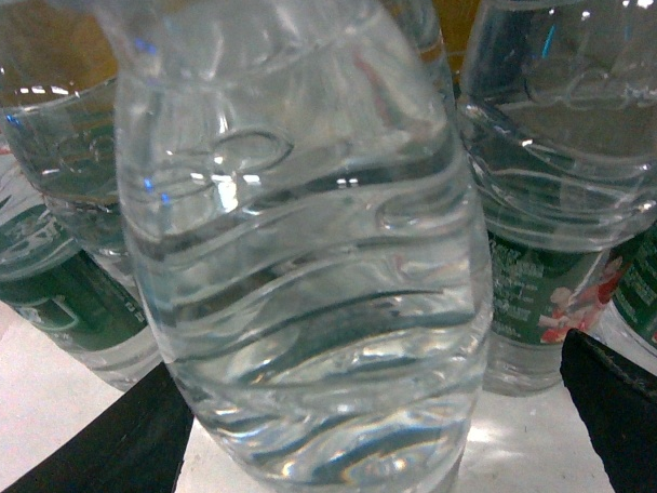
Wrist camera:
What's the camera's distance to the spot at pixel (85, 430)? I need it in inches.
The camera is 2.8 inches from the spot at pixel (85, 430).
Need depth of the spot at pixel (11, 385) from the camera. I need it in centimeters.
The depth is 26.7 centimeters.
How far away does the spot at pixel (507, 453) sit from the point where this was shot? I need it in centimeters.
The depth is 18.6 centimeters.
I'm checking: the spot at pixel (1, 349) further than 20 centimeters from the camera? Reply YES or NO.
YES
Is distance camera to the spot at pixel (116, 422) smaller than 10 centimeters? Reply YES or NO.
YES
